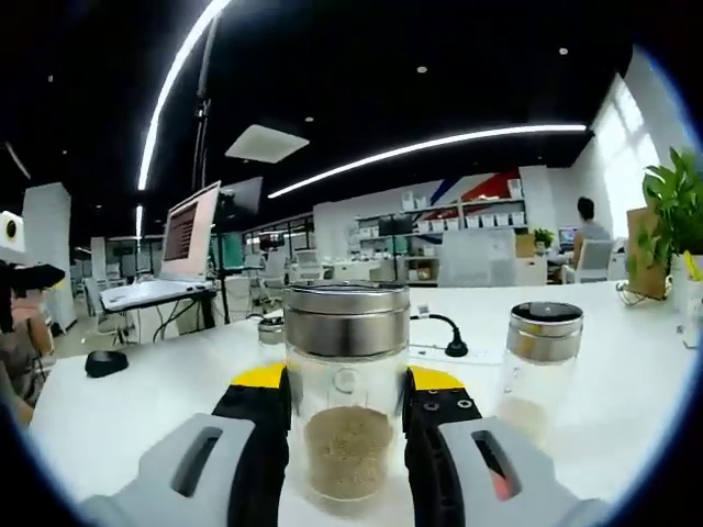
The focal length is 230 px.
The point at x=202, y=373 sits 27.6cm from the camera.
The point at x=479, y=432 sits 4.7cm from the camera.
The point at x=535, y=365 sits 9.0cm from the camera.
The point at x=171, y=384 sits 22.5cm from the camera.
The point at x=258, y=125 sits 233.4cm from the camera.
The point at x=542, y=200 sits 337.7cm from the camera.
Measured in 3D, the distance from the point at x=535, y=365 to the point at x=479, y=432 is 8.0cm.
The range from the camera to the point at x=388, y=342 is 7.9cm.
